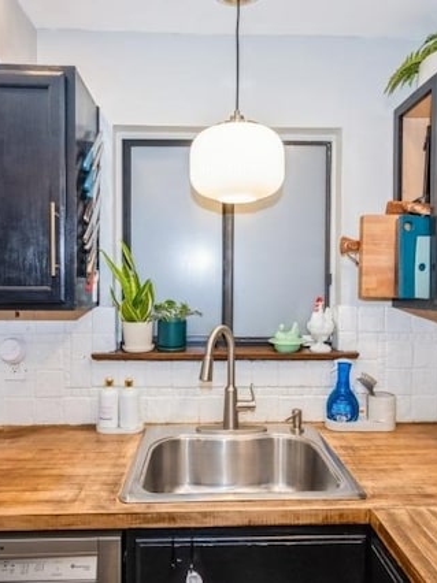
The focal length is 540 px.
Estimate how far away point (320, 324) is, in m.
1.976
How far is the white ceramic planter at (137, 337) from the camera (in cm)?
194.7
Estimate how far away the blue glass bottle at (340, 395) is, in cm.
191.3
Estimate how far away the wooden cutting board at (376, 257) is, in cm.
176.9
